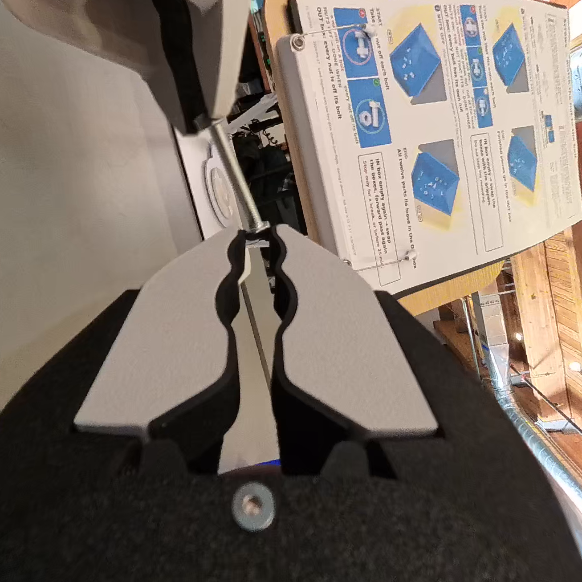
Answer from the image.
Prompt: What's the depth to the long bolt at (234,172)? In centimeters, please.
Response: Approximately 13.0 cm.

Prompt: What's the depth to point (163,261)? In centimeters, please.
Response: Approximately 26.4 cm.

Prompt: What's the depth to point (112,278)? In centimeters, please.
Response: Approximately 19.8 cm.

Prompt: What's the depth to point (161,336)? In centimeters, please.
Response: Approximately 8.0 cm.

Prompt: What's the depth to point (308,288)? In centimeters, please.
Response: Approximately 9.7 cm.

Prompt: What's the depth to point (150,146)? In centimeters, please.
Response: Approximately 27.5 cm.

